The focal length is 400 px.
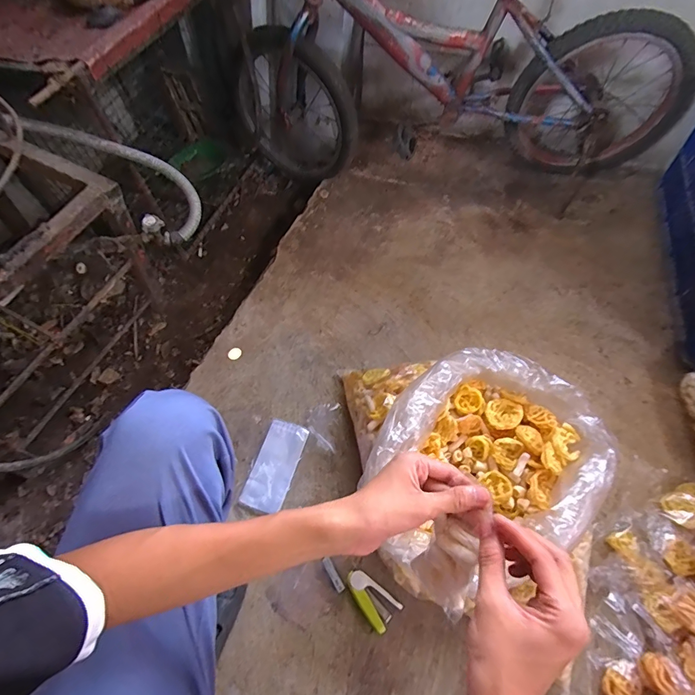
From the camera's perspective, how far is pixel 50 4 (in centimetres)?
84.1

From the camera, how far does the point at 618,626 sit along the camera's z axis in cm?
56.1

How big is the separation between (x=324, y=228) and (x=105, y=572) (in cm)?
85.2

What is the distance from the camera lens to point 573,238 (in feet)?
3.109

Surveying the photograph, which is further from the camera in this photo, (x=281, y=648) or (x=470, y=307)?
(x=470, y=307)

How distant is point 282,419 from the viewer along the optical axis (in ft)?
2.468

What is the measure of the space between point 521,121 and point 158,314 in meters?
0.963

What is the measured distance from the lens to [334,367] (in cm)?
80.5

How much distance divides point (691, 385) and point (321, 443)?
660 mm

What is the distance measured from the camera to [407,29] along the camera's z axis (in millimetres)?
806

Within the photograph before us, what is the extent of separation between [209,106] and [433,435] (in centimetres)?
112.3

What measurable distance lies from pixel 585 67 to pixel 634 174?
31.0 cm

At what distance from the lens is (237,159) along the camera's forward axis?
4.004 ft

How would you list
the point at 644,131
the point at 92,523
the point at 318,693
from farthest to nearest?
the point at 644,131
the point at 318,693
the point at 92,523

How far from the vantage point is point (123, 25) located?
739 millimetres

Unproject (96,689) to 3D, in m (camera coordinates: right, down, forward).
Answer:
(-0.212, 0.288, 0.337)

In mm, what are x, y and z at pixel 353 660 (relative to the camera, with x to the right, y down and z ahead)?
(9, 449, 573)

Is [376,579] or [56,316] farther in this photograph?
[56,316]

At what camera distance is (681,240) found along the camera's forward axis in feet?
2.776

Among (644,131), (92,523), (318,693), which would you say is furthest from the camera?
(644,131)

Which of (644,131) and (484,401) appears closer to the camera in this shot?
(484,401)

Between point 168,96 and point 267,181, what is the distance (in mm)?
369

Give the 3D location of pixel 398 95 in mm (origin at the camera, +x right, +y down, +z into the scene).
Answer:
(145, -719, 1139)
